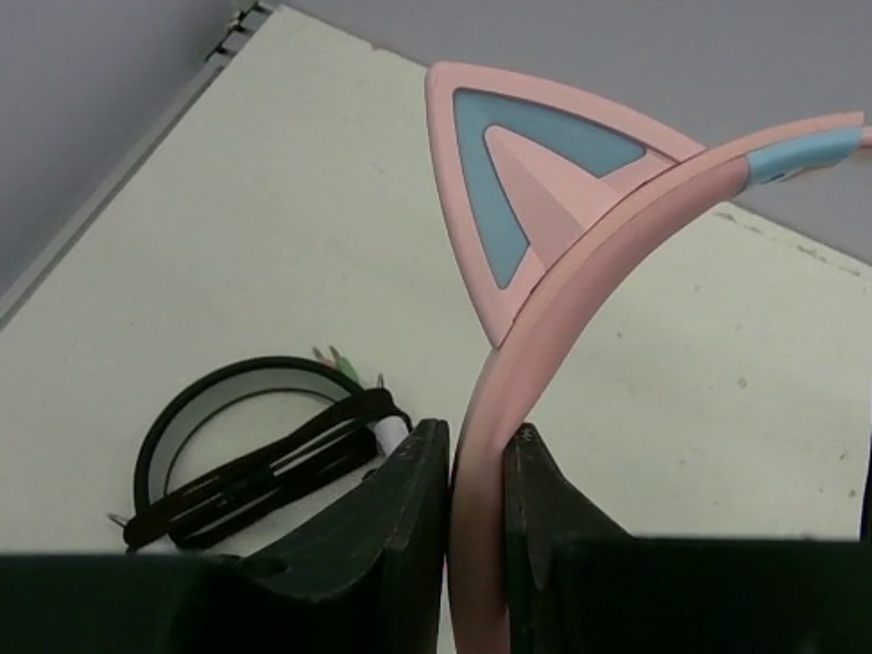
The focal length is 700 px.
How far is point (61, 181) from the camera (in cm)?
48.8
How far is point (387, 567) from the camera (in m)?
0.076
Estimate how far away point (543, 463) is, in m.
0.117
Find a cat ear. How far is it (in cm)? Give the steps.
Pixel: (536, 156)
Endpoints: (430, 72), (584, 231)
Apparent size = √((584 − 430)² + (231 − 72)²) = 221 px
Physical size ≈ 4.2 cm
Distance = focal length × physical size / apparent size = 700 × 4.2 / 221 = 13.3 cm
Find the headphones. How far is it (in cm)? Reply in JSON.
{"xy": [563, 187], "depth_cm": 12.9}
